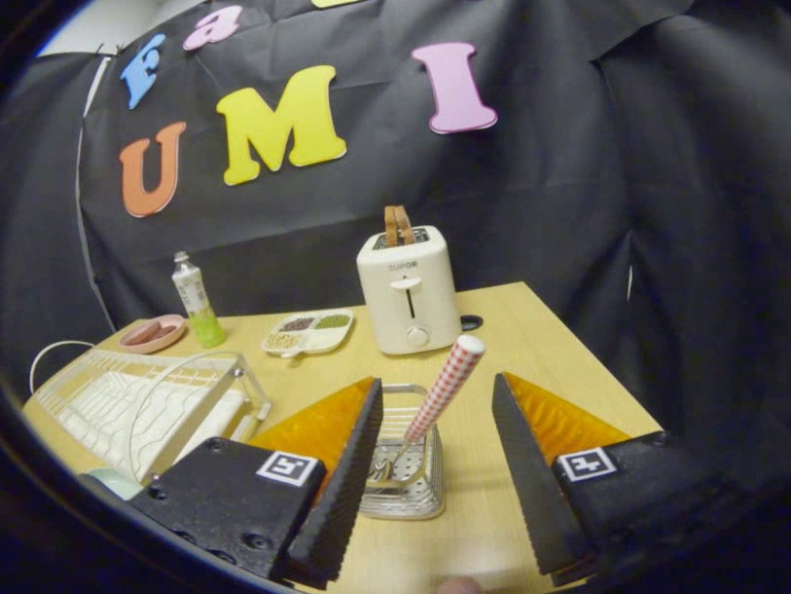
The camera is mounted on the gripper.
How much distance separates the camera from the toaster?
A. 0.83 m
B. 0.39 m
B.
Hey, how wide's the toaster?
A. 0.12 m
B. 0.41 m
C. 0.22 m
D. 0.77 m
A.
